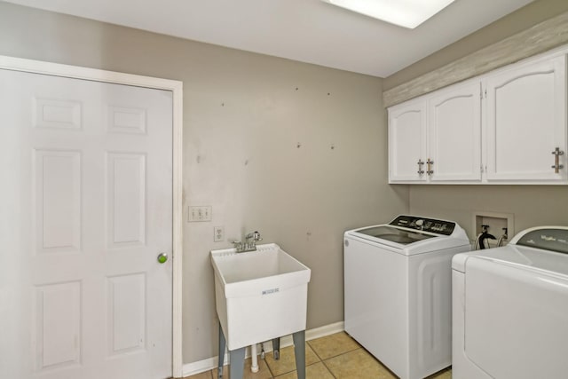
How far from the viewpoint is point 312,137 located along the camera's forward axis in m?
2.19

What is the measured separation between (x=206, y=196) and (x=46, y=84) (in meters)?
1.10

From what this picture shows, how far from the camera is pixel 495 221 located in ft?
6.17

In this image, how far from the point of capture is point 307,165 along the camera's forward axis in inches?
85.4

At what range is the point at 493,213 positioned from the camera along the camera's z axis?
186 centimetres

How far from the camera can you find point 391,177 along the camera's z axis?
243cm

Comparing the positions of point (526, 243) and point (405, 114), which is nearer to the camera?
point (526, 243)

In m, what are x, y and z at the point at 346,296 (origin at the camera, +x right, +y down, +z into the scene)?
(0.55, 0.93, 2.24)

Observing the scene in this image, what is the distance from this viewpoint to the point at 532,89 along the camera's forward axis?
1431mm

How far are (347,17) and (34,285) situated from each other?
2.43 meters

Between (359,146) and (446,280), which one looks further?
(359,146)

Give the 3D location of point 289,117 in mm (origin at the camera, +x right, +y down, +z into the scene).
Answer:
(47, -587, 2098)

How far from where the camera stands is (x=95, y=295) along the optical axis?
159cm

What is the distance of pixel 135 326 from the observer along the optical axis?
1.69 meters

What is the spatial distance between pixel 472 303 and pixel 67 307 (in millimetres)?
2300

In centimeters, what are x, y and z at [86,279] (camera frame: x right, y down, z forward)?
(-121, 55, 158)

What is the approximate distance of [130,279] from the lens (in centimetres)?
167

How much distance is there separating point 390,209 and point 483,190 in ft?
2.49

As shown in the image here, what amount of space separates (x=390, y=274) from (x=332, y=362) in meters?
0.80

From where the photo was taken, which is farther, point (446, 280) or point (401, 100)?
point (401, 100)

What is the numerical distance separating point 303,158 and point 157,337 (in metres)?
1.67
